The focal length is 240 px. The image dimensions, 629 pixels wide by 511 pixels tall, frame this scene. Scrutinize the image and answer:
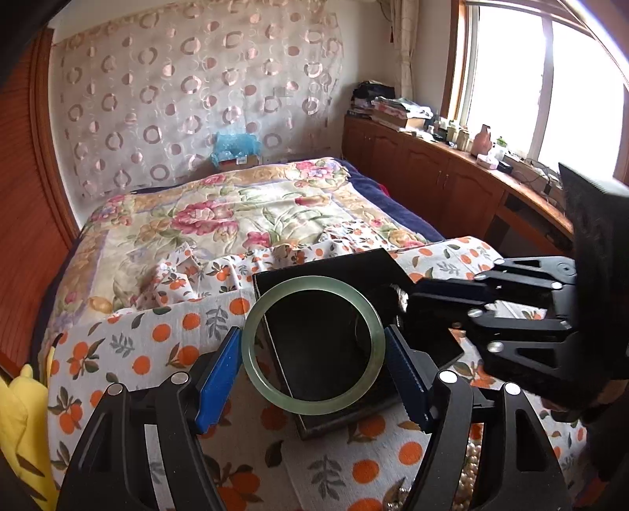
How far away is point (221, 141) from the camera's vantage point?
1.59 m

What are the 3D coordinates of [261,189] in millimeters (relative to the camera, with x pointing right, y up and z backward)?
(-246, 365, -1068)

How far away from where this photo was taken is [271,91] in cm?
148.9

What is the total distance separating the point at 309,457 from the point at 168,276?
22.49 inches

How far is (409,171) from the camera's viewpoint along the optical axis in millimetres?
1474

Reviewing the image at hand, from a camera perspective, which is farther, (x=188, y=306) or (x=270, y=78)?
(x=270, y=78)

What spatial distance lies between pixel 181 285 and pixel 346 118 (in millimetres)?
2002

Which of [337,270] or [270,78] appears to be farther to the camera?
[270,78]

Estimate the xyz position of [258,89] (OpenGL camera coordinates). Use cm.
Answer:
(-42.2, 136.3, -144.3)

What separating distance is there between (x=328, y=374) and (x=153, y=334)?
179 mm

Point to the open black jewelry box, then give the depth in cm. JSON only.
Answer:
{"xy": [338, 267], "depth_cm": 21.5}

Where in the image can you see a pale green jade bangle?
(251, 353)

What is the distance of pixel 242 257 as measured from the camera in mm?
689

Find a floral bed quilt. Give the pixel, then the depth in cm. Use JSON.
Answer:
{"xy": [220, 212], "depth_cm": 90.7}

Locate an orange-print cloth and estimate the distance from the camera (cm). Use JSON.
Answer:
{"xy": [164, 346], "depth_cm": 19.1}

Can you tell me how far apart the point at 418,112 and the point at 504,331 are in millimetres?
1778

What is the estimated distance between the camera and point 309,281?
128mm

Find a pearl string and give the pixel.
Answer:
(474,464)

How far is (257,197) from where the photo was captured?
1.00 m

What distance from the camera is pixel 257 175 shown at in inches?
45.11

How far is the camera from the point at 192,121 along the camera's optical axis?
138.3 centimetres
